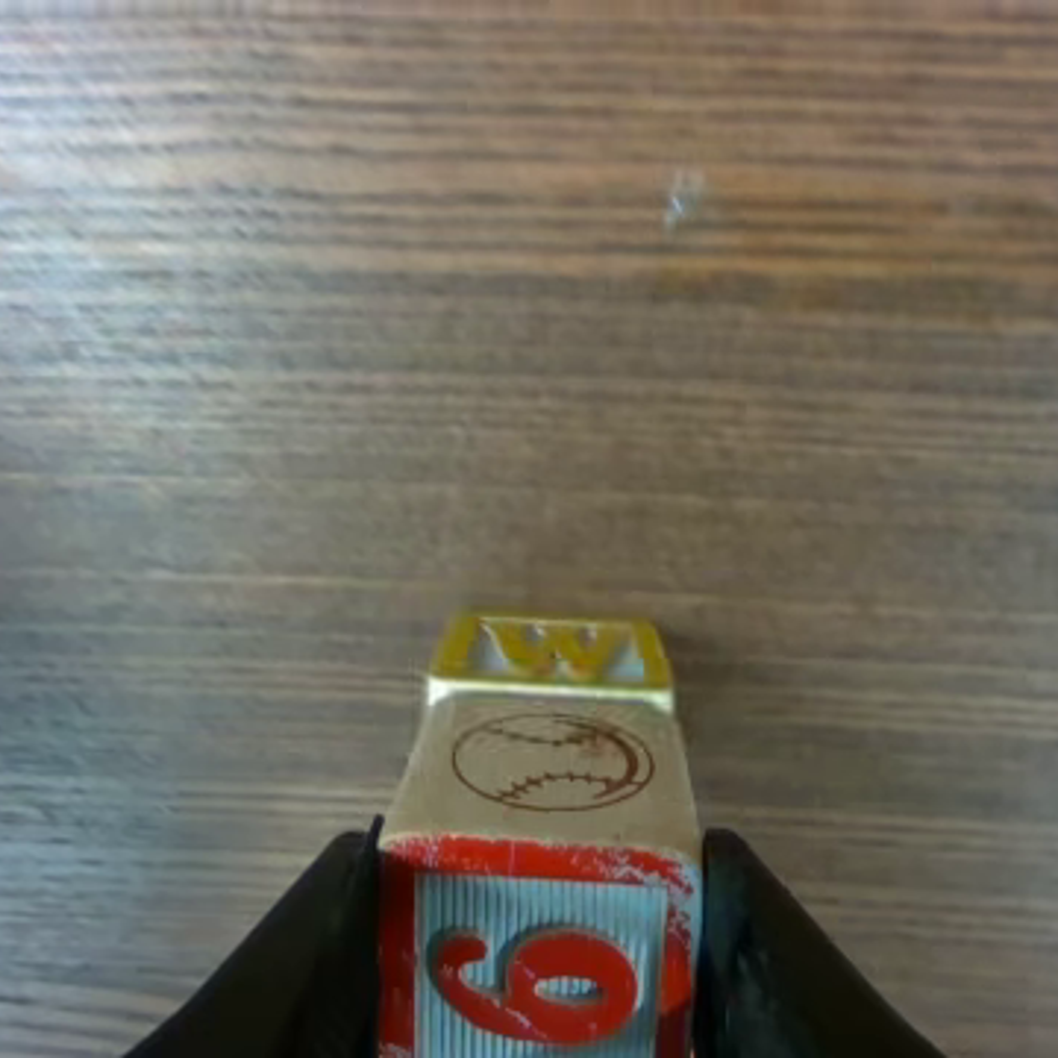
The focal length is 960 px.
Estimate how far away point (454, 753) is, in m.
0.100
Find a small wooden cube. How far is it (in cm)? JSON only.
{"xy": [539, 836], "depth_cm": 8.5}
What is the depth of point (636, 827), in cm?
8.7
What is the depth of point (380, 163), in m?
0.132
